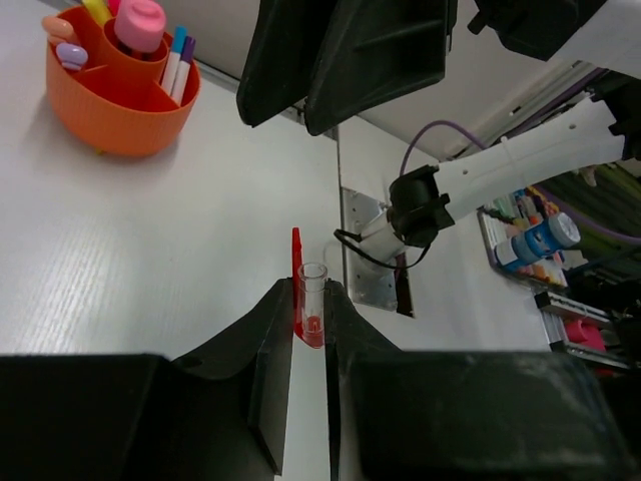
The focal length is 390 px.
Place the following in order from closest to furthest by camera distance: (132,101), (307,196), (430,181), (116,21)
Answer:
1. (116,21)
2. (132,101)
3. (430,181)
4. (307,196)

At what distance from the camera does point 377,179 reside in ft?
2.38

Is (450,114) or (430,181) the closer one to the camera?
(430,181)

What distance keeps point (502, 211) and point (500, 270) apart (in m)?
0.16

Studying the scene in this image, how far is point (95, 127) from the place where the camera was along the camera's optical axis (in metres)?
0.40

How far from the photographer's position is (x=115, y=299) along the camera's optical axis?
387mm

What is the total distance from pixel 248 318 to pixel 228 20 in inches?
25.69

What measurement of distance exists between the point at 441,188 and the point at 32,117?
18.49 inches

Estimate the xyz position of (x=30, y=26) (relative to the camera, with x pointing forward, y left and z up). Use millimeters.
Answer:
(474, 357, 260)

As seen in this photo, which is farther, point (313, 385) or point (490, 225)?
point (490, 225)

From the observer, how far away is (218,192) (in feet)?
1.69

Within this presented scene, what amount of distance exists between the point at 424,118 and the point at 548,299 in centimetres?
46.3

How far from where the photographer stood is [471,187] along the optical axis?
0.46 meters

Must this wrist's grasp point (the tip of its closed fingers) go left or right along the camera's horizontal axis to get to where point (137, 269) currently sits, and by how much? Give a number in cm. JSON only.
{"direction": "left", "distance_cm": 19.0}

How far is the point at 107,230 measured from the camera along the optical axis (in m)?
0.41

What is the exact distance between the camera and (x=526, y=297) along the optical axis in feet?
2.73

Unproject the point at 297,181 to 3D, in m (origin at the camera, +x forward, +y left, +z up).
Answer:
(0.610, 0.041, 0.091)

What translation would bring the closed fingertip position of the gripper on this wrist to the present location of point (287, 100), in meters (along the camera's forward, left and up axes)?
(0.026, 0.010, 0.081)

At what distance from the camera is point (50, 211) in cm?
39.0

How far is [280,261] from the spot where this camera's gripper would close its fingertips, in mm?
375

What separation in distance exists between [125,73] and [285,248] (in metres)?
0.27

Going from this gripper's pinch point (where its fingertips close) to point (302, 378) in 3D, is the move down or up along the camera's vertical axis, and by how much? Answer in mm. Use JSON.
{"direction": "down", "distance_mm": 143}

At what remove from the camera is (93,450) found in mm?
30

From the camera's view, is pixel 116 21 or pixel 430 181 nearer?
pixel 116 21

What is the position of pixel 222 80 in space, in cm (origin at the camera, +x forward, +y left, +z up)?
(63.1, 16.4, 25.8)

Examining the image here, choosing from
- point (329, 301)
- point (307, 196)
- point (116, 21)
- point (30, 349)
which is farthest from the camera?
point (307, 196)

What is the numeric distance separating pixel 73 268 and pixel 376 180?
0.50 m
